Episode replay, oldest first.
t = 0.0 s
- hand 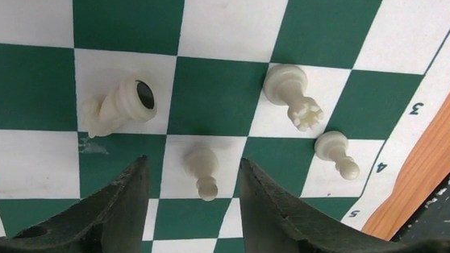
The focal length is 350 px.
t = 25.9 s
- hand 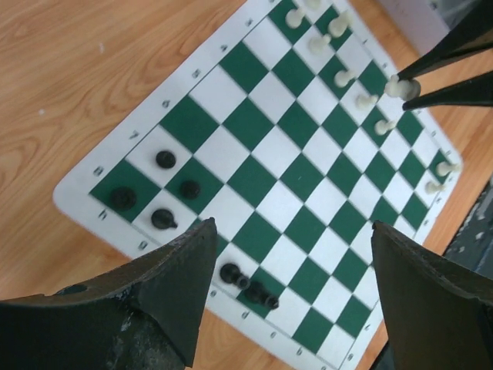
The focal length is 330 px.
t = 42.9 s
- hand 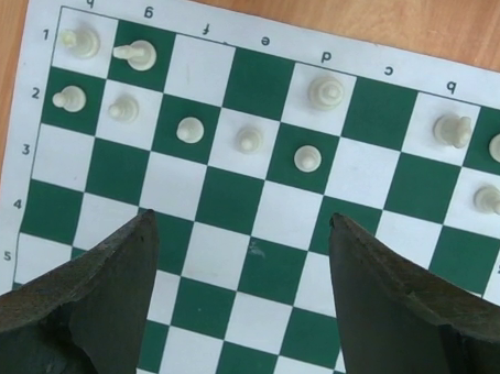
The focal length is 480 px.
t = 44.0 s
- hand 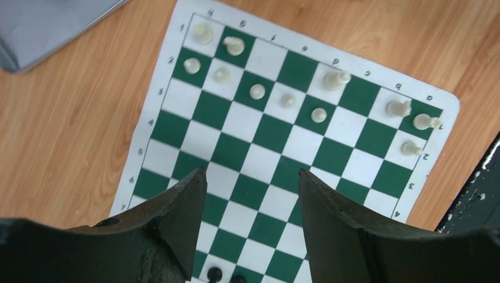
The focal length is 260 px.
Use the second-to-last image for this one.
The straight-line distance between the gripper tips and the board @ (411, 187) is 17.1 cm.
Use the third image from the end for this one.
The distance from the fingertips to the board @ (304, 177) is 18.9 cm.
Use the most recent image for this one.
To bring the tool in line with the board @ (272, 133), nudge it right.
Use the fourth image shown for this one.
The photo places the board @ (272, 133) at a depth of 29.2 cm.
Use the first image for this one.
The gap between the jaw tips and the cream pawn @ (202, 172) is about 0.9 cm.
